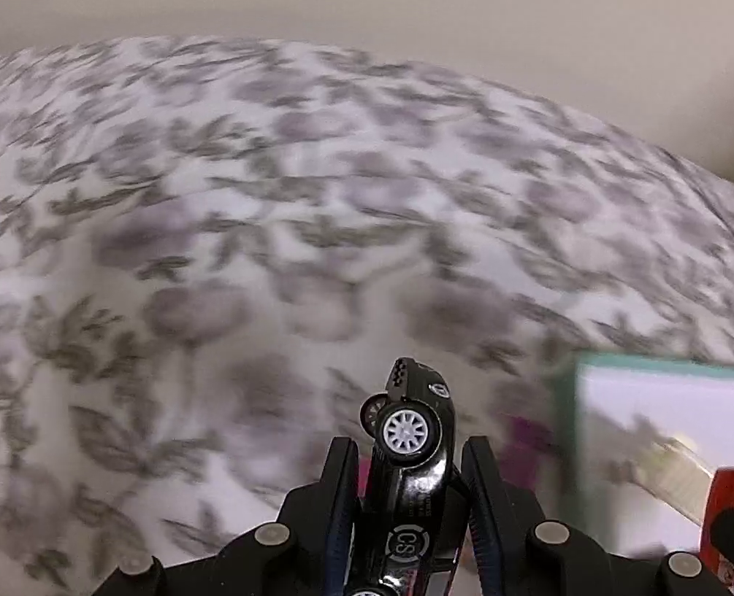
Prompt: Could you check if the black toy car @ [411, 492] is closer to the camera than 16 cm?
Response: Yes.

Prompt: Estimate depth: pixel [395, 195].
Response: Pixel [395, 195] lies at roughly 30.5 cm from the camera.

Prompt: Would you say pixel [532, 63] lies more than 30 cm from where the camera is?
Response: Yes.

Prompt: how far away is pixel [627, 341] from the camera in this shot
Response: The distance from the camera to pixel [627, 341] is 27.6 cm.

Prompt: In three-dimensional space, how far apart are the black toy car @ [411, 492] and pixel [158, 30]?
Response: Measured point to point, the black toy car @ [411, 492] and pixel [158, 30] are 55.2 cm apart.

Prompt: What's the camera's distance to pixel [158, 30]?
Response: The distance from the camera to pixel [158, 30] is 41.9 cm.

